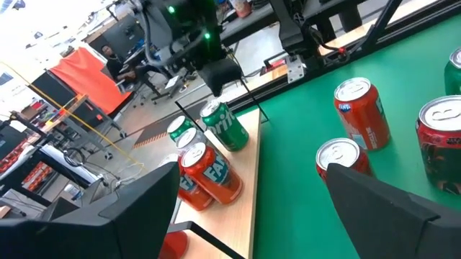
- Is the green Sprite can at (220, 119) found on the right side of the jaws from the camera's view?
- No
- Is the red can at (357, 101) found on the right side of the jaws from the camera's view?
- Yes
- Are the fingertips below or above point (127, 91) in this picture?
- Below
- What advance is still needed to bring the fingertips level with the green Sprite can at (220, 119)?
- ~39.0 centimetres
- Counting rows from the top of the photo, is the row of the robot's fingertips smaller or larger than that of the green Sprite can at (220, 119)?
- Larger
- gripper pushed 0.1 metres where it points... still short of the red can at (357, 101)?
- Yes
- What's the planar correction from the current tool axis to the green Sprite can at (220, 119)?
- Left by 3.9 centimetres / down by 9.4 centimetres
